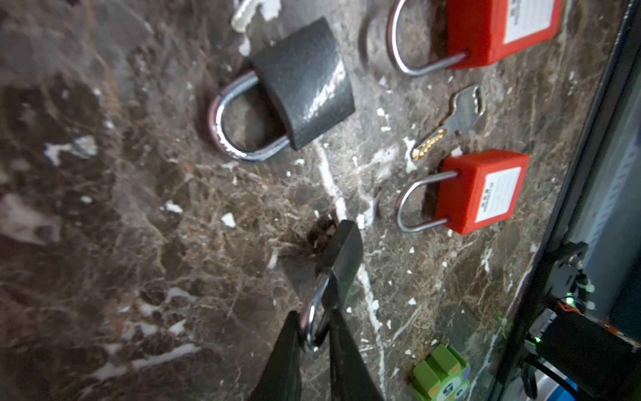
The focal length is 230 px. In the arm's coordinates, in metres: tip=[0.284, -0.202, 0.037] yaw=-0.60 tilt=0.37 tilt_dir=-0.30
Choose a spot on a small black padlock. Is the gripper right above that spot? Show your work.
Small black padlock: at (341, 250)
Going straight down, the gripper lands at: (294, 281)
Error right in the image ≈ 0.017 m
Error up in the image ≈ 0.025 m
Image right, in the arm's axes = (cos(yaw), sin(yaw)) = (cos(-0.60), sin(-0.60)) = (0.825, -0.565)
Image up, in the arm's axes = (-sin(yaw), cos(yaw)) = (0.565, 0.825)
Move = error right × image right + error up × image up = 0.017 × (0.825, -0.565) + 0.025 × (0.565, 0.825) = (0.028, 0.011) m
New position = tip + move = (0.284, -0.202) + (0.028, 0.011) = (0.312, -0.191) m
Distance to move = √(0.028² + 0.011²) = 0.030 m
Lined up (within 0.02 m)? 0.030 ≥ 0.02, so no
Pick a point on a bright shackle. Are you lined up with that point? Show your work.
Bright shackle: at (312, 330)
Going straight down, the gripper lands at: (294, 281)
Error right in the image ≈ -0.004 m
Error up in the image ≈ 0.011 m (measured in the arm's xy plane; from this camera angle, the point appears below the landing spot)
Image right, in the arm's axes = (cos(yaw), sin(yaw)) = (cos(-0.60), sin(-0.60)) = (0.825, -0.565)
Image up, in the arm's axes = (-sin(yaw), cos(yaw)) = (0.565, 0.825)
Move = error right × image right + error up × image up = -0.004 × (0.825, -0.565) + 0.011 × (0.565, 0.825) = (0.003, 0.011) m
New position = tip + move = (0.284, -0.202) + (0.003, 0.011) = (0.287, -0.191) m
Distance to move = √(0.003² + 0.011²) = 0.011 m
Lined up (within 0.02 m)? 0.011 < 0.02, so yes
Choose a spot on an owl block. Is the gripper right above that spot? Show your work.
Owl block: at (441, 375)
Going straight down, the gripper lands at: (294, 281)
Error right in the image ≈ 0.126 m
Error up in the image ≈ -0.124 m
Image right, in the arm's axes = (cos(yaw), sin(yaw)) = (cos(-0.60), sin(-0.60)) = (0.825, -0.565)
Image up, in the arm's axes = (-sin(yaw), cos(yaw)) = (0.565, 0.825)
Move = error right × image right + error up × image up = 0.126 × (0.825, -0.565) + (-0.124) × (0.565, 0.825) = (0.034, -0.173) m
New position = tip + move = (0.284, -0.202) + (0.034, -0.173) = (0.318, -0.375) m
Distance to move = √(0.034² + (-0.173)²) = 0.176 m
Lined up (within 0.02 m)? 0.176 ≥ 0.02, so no
